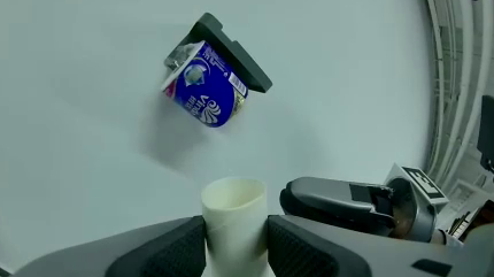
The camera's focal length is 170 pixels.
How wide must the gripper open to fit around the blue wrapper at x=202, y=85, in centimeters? 10 cm
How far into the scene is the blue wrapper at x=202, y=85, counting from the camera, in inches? 9 in
